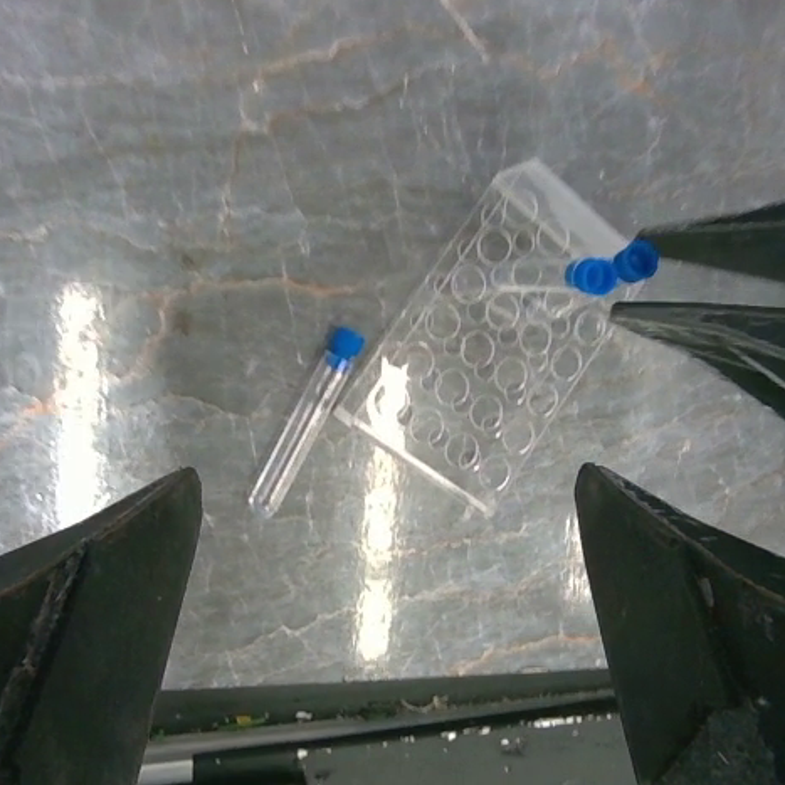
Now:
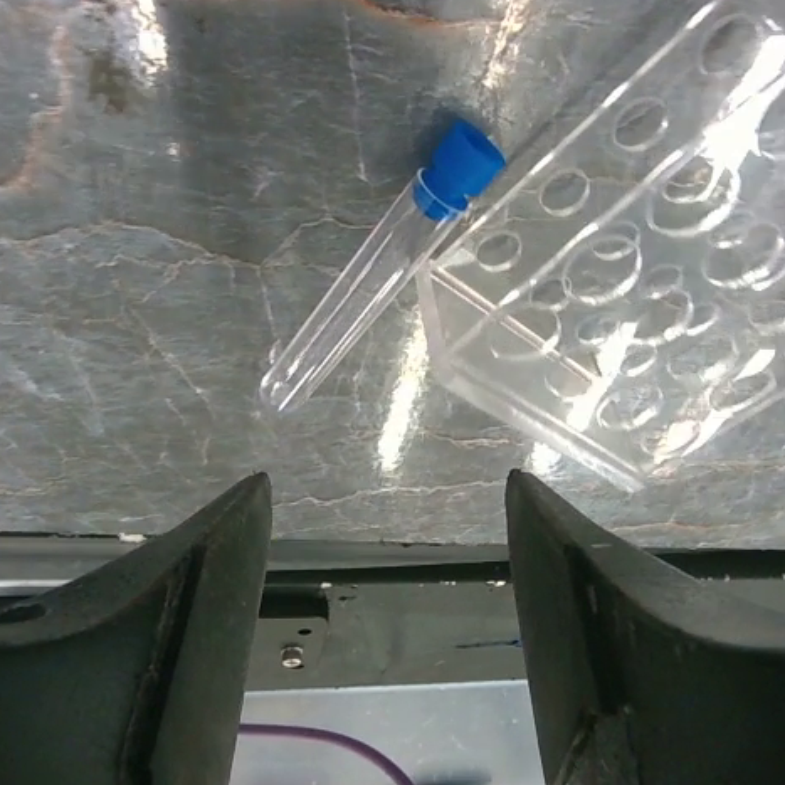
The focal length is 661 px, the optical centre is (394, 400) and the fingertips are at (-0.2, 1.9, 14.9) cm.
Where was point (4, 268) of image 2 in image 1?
[108, 429]
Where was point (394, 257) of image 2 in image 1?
[318, 399]
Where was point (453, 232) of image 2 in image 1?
[346, 384]
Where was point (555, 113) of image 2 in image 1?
[384, 323]
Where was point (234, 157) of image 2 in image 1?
[238, 355]
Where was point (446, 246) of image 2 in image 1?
[344, 393]
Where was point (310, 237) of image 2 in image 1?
[275, 398]
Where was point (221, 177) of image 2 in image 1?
[230, 366]
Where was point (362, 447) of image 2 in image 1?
[317, 565]
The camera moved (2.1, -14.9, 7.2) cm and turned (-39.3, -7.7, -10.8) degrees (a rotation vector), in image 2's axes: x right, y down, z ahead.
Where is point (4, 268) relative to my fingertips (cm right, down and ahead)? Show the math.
Match in image 1: (108, 429)
Lens distortion: small
Corrected for the turn = (108, 429) rotated by (39.3, 7.7, 10.8) degrees = (199, -144)
Shift in y = -144 - 268 = -412 px
Pixels from centre = -144 - 400 = -544 px
Depth = (focal length × move down - pixels from centre × move ahead) / shift = (661 × (-14.9) - (-544) × 7.2) / (-412) = (-9848.9 - (-3916.8)) / (-412) = -5932.1 / (-412) = 14.4 cm
Right of the camera = (x - centre x) × depth / focal length = (4 - 394) × 14.4 / 661 = -8.5 cm
Down from the camera = (y - centre y) × depth / focal length = (268 - 400) × 14.4 / 661 = -2.9 cm
From the fingertips = (right, down, depth) - fingertips = (-8.5, -2.9, 14.4) - (-0.2, 1.9, 14.9) = (-8.3, -4.8, -0.5) cm
Would closing now pinch that exact spot? no
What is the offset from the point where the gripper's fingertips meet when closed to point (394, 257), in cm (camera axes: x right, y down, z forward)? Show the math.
Match in image 1: (318, 399)
Lens distortion: small
Corrected for the turn = (318, 399) rotated by (39.3, 7.7, 10.8) degrees = (456, -149)
Shift in y = -149 - 257 = -406 px
Pixels from centre = -149 - 400 = -549 px
Depth = (focal length × move down - pixels from centre × move ahead) / shift = (661 × (-14.9) - (-549) × 7.2) / (-406) = (-9848.9 - (-3952.8)) / (-406) = -5896.1 / (-406) = 14.5 cm
Right of the camera = (x - centre x) × depth / focal length = (394 - 394) × 14.5 / 661 = 0.0 cm
Down from the camera = (y - centre y) × depth / focal length = (257 - 400) × 14.5 / 661 = -3.1 cm
From the fingertips = (right, down, depth) - fingertips = (0.0, -3.1, 14.5) - (-0.2, 1.9, 14.9) = (0.2, -5.0, -0.4) cm
Would closing now pinch that exact spot? no
